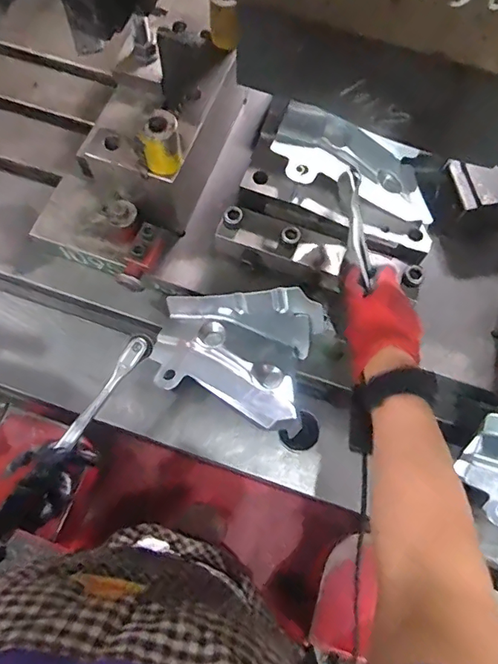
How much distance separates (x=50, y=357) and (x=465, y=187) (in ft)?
1.886

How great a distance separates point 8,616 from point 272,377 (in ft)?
1.124

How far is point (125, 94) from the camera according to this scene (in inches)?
26.86

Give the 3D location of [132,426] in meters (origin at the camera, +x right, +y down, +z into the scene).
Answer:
(-0.141, 0.114, 0.569)

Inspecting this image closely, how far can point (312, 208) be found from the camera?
1.878 ft

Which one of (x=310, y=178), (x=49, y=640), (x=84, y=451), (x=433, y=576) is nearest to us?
(x=49, y=640)

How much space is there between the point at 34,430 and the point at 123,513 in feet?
0.513

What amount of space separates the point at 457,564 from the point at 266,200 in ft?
1.397

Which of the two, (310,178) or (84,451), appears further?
(310,178)

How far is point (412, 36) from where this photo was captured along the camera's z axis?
278mm

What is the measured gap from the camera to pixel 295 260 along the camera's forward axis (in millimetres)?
563

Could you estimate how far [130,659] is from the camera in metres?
0.232

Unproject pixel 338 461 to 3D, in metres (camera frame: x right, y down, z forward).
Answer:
(0.107, 0.155, 0.563)

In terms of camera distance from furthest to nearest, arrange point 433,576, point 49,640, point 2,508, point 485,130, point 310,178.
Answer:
point 310,178
point 2,508
point 485,130
point 433,576
point 49,640

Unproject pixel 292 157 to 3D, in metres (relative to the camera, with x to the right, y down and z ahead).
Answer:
(0.052, -0.208, 0.558)

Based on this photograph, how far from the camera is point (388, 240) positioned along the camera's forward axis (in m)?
0.568

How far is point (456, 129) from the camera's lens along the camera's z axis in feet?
1.215

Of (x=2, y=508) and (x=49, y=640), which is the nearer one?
(x=49, y=640)

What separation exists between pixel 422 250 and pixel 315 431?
0.255 meters

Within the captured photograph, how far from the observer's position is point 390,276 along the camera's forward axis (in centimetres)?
49.0

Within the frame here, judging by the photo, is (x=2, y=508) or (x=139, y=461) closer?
(x=2, y=508)

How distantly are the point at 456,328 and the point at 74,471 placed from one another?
477mm

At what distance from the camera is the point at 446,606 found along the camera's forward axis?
298 millimetres
